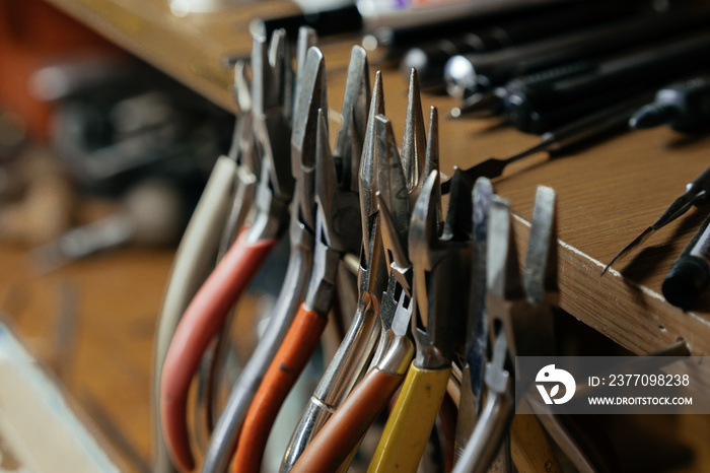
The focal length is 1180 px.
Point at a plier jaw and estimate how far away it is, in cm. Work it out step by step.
Location: (330, 223)
Edges: (324, 112), (326, 313)
Size in the image = √((326 - 324)² + (313 - 112)²) = 201 px
True size ≈ 5.2 cm
Depth = focal length × true size / size in the image = 1180 × 5.2 / 201 = 30.5 cm
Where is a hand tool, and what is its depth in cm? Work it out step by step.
Location: (242, 250)
Edges: (172, 457), (282, 34)
Size in the image = √((282 - 172)² + (457 - 34)²) = 437 px
True size ≈ 12.2 cm
Depth = focal length × true size / size in the image = 1180 × 12.2 / 437 = 32.9 cm
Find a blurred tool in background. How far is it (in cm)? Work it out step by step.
Location: (565, 49)
Edges: (447, 79), (707, 12)
Size in the image = √((707 - 447)² + (79 - 12)²) = 268 px
True size ≈ 8.6 cm
Depth = focal length × true size / size in the image = 1180 × 8.6 / 268 = 37.9 cm
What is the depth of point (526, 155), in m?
0.33
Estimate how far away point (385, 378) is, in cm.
27.2
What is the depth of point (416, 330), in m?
0.27
